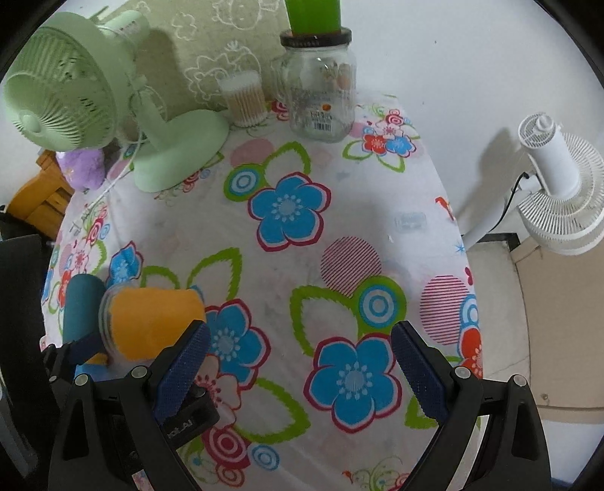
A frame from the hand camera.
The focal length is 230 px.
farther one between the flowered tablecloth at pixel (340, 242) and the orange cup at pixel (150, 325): The flowered tablecloth.
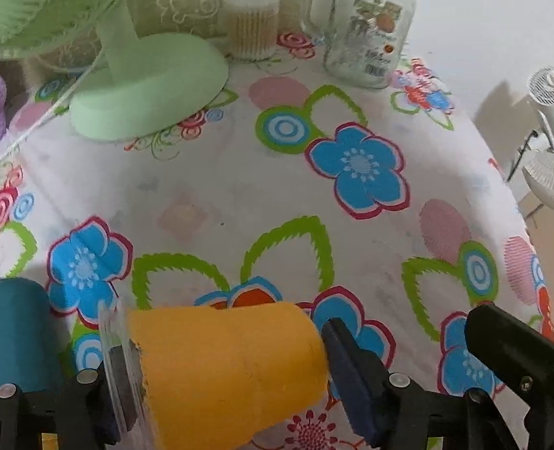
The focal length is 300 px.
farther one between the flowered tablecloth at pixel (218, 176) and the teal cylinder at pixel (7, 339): The flowered tablecloth.
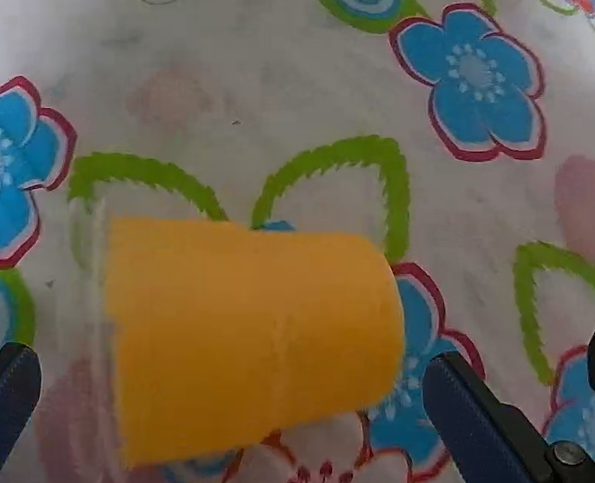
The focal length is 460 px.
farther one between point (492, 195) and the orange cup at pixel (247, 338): Point (492, 195).
